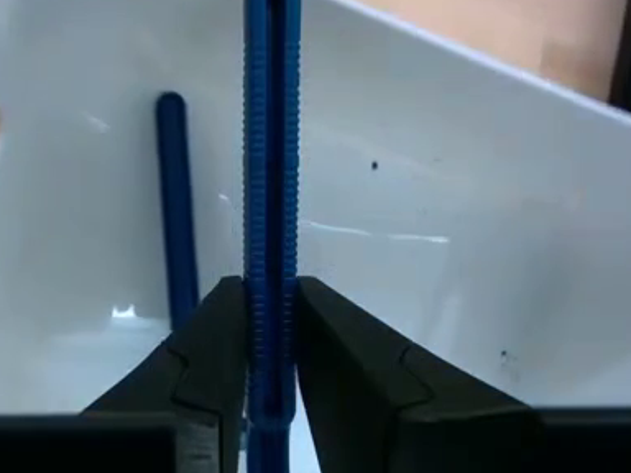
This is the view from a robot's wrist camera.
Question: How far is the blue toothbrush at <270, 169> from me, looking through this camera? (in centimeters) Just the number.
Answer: 9.4

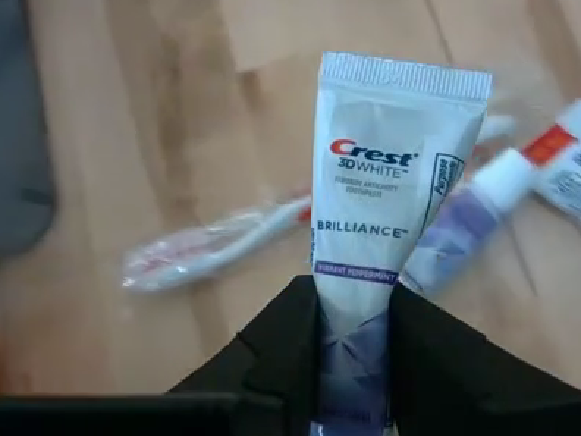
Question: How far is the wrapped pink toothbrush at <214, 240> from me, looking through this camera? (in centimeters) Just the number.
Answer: 19.8

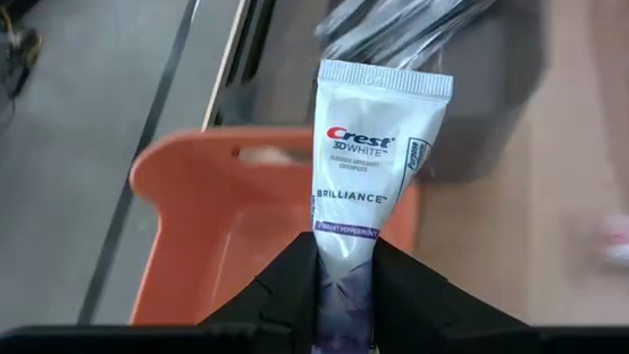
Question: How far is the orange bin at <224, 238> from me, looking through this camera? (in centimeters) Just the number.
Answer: 23.0

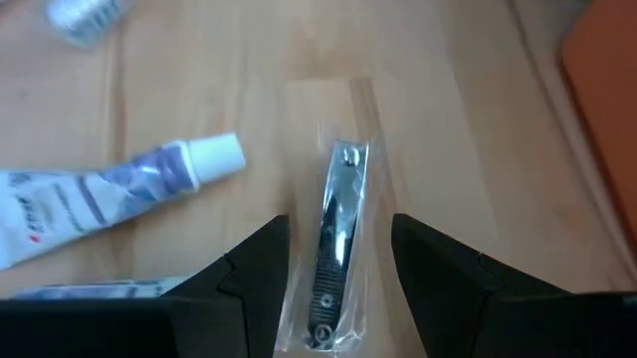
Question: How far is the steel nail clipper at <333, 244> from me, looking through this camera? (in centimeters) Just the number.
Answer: 12.4

